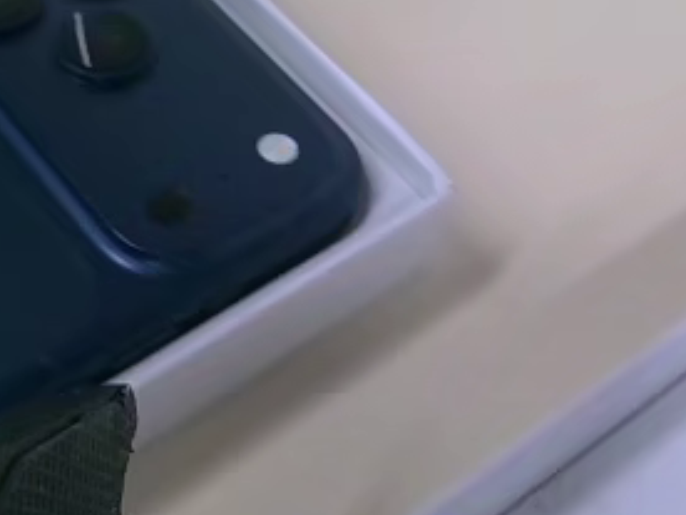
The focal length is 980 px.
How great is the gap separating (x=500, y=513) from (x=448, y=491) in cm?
1.3

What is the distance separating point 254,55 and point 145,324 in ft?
0.190

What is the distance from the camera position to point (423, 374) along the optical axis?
14.6 centimetres

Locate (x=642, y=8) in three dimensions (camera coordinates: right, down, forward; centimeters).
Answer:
(6.1, -5.0, 20.2)

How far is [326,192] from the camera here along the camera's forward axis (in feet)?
0.530

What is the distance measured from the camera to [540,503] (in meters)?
0.138

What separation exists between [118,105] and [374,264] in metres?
0.051

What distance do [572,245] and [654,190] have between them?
0.021 meters

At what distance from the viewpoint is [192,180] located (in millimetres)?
159

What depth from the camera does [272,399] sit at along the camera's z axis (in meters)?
0.142

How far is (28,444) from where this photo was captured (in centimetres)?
7.9

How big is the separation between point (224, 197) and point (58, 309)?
0.031 meters

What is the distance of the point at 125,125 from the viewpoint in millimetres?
164

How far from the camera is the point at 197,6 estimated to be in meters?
0.184

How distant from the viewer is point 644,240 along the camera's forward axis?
0.164 m

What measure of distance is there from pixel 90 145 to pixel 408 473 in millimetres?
73

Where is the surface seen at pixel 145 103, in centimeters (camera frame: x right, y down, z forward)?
(-3.3, -2.5, 16.7)

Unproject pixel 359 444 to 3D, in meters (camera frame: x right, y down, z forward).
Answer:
(0.002, 0.027, 0.139)
